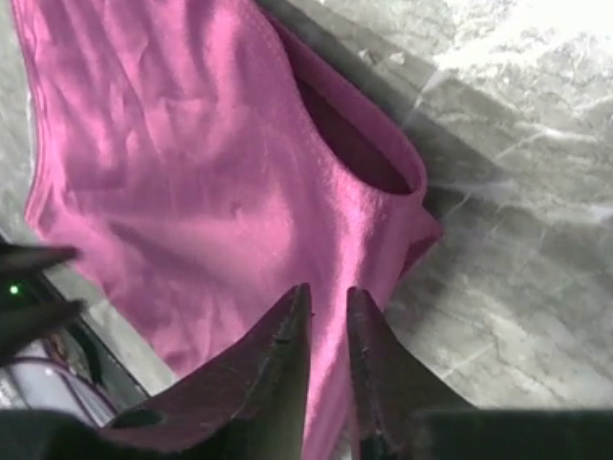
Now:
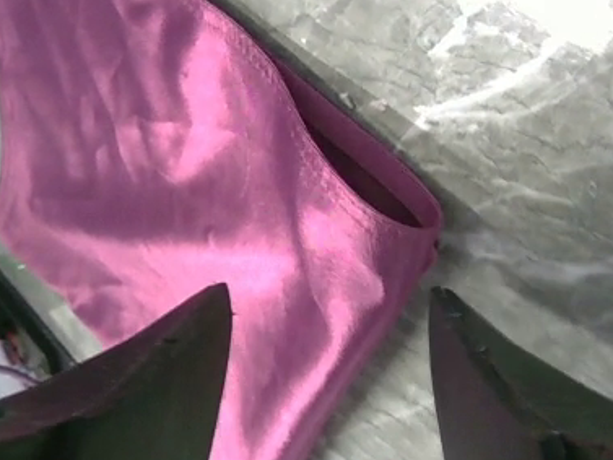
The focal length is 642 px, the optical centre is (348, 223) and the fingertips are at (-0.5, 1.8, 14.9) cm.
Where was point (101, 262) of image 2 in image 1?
[134, 250]
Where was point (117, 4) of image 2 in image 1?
out of view
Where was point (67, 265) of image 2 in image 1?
[102, 256]
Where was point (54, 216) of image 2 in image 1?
[87, 208]
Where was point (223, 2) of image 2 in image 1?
out of view
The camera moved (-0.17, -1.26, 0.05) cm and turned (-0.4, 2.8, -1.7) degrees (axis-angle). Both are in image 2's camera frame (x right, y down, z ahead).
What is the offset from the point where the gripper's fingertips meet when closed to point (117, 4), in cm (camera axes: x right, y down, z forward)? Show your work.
In image 1: out of view, so can't triangulate
Estimated depth ≈ 21.4 cm
Right of the camera = (x − centre x) × depth ÷ focal length = (117 − 348) × 21.4 ÷ 642 = -7.7 cm
Down from the camera = (y − centre y) × depth ÷ focal length = (4 − 223) × 21.4 ÷ 642 = -7.3 cm
From the fingertips = (right, down, depth) − fingertips = (-7.7, -7.3, 21.4) − (-0.5, 1.8, 14.9) = (-7.2, -9.1, 6.5) cm
Between the fingers? no
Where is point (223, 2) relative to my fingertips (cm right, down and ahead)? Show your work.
In image 1: out of view, so can't triangulate
Estimated depth ≈ 18.3 cm
Right of the camera = (x − centre x) × depth ÷ focal length = (223 − 348) × 18.3 ÷ 642 = -3.6 cm
Down from the camera = (y − centre y) × depth ÷ focal length = (2 − 223) × 18.3 ÷ 642 = -6.3 cm
From the fingertips = (right, down, depth) − fingertips = (-3.6, -6.3, 18.3) − (-0.5, 1.8, 14.9) = (-3.1, -8.1, 3.4) cm
Between the fingers? no
